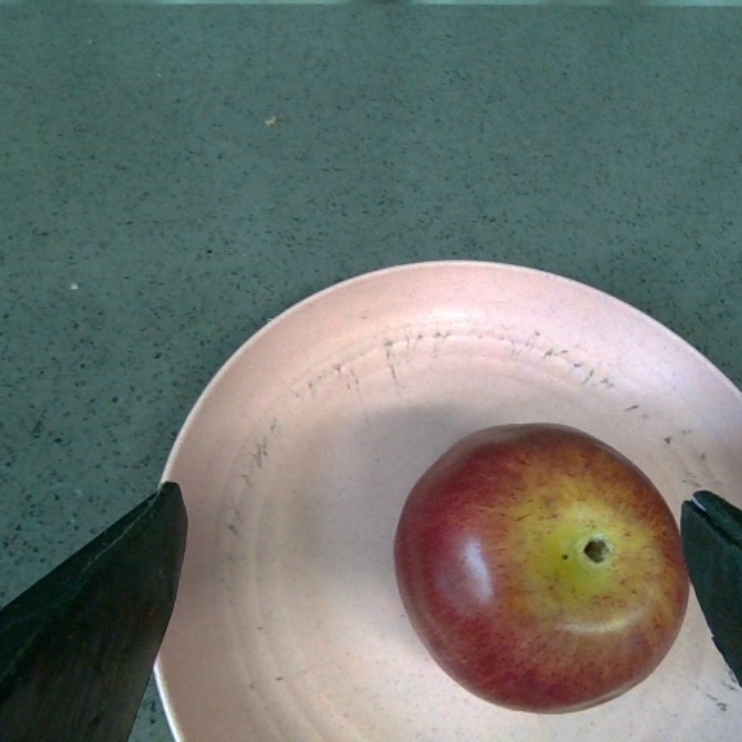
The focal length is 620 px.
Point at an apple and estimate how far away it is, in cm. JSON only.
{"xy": [543, 568], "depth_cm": 14.6}
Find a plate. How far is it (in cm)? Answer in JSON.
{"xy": [297, 512], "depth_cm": 21.8}
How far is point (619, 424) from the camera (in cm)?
24.7
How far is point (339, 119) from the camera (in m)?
0.345
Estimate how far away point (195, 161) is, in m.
0.317
